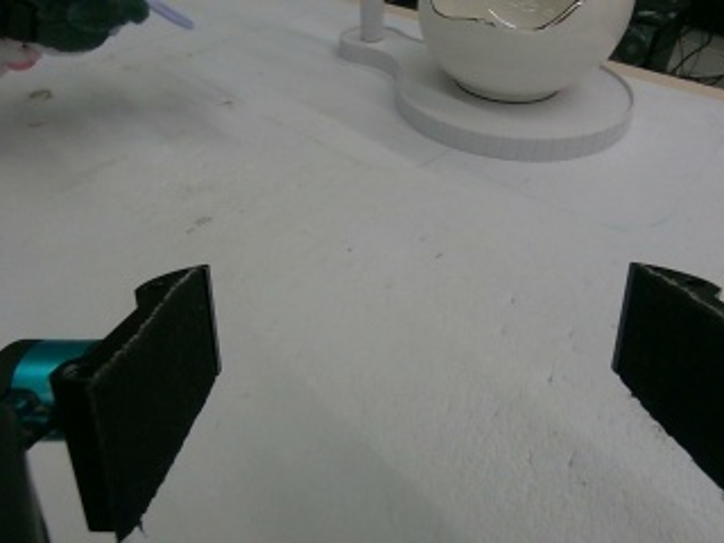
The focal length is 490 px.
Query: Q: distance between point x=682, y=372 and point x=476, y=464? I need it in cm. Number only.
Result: 9.7
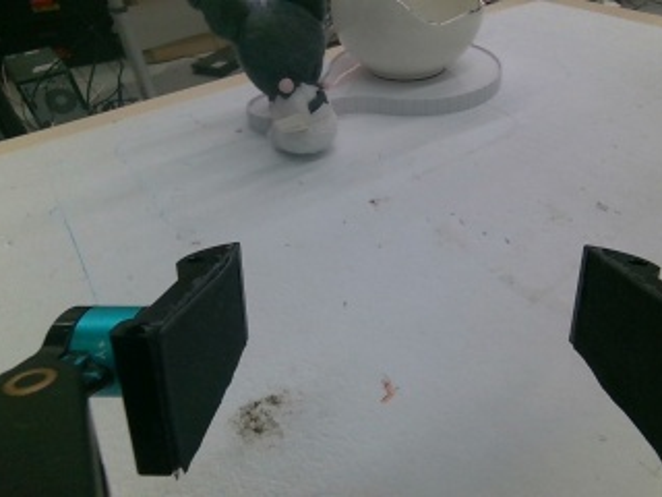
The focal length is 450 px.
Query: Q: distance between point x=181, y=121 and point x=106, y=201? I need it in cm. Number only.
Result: 12.1
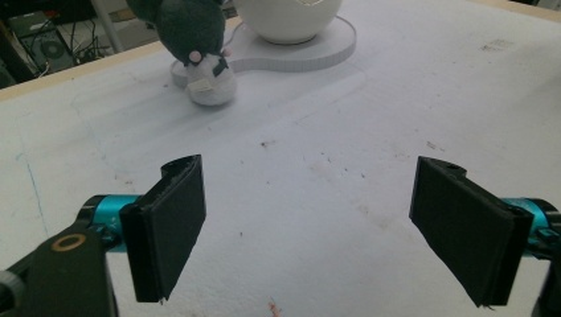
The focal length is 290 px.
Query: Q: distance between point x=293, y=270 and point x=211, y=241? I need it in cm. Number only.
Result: 5.8
